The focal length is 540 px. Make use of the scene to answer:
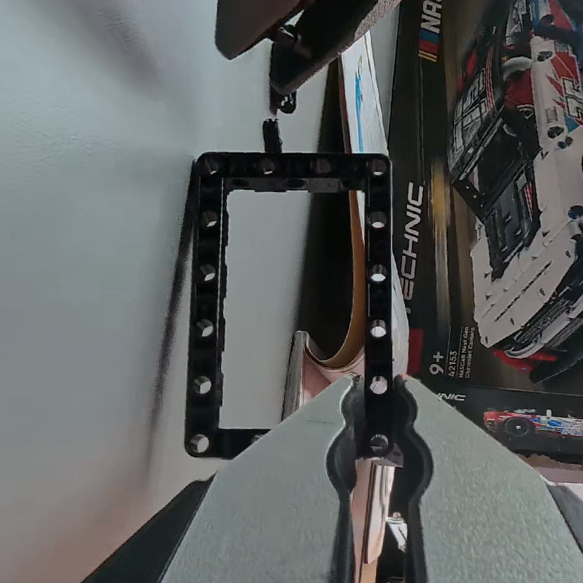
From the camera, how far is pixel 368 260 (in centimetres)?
15.9

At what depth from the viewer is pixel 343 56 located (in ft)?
1.049

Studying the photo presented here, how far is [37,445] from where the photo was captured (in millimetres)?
113

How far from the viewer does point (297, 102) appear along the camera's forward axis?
269 millimetres

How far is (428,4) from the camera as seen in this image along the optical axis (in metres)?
0.530

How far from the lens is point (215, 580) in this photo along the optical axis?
7.1 cm

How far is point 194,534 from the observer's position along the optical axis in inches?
3.19
